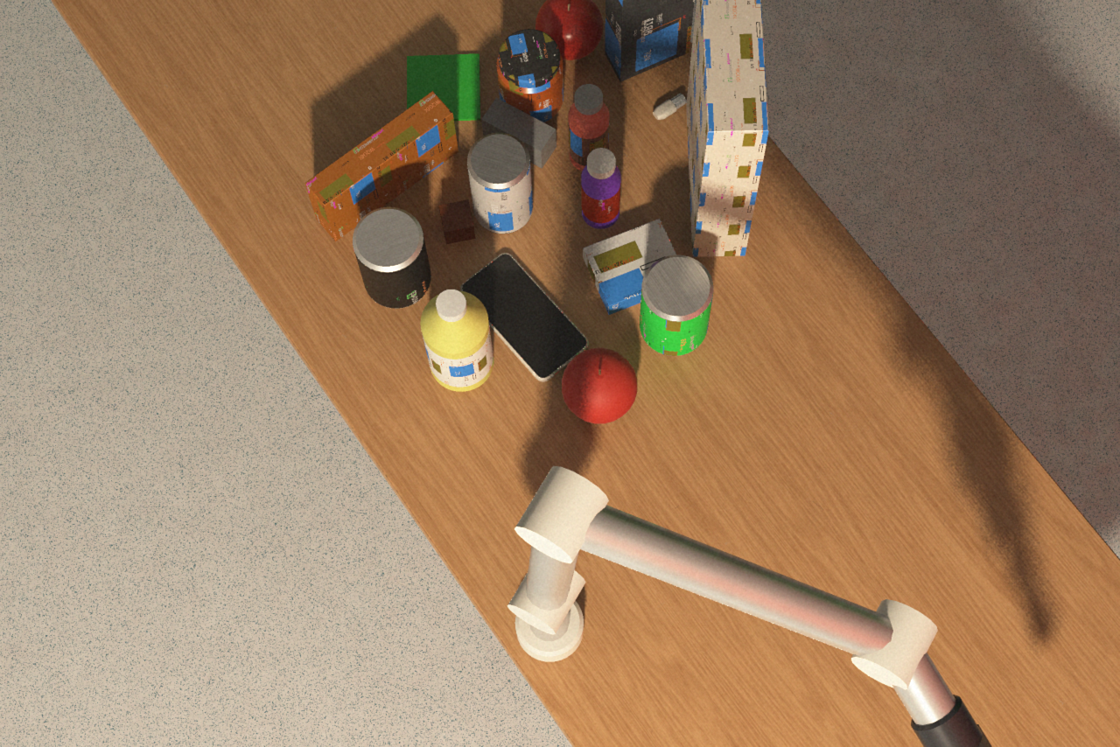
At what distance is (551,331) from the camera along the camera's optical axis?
2040 mm

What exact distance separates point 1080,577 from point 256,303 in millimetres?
1318

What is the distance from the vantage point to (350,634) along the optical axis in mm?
2604

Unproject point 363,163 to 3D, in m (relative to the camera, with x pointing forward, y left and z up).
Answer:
(2.018, 0.209, 0.224)

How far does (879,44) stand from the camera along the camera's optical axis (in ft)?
9.525

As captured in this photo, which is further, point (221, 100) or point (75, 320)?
point (75, 320)

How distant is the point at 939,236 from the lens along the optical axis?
2.792 m

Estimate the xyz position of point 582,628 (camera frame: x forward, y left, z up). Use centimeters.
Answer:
(190.6, -2.2, -25.7)

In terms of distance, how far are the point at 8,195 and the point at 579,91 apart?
3.926ft

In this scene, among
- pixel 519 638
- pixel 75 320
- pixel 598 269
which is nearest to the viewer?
pixel 519 638

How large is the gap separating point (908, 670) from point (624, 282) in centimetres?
61.5

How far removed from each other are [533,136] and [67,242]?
101.4 centimetres

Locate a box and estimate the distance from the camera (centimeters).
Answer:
(626, 263), 204.6 centimeters

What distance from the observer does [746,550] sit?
6.440 ft

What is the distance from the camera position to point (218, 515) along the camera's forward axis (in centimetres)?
266.4

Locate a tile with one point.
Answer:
[446, 82]

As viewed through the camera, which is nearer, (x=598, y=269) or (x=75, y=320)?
(x=598, y=269)

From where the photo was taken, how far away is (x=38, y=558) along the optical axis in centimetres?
264.7

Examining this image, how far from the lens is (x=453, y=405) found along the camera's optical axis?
2.022 m
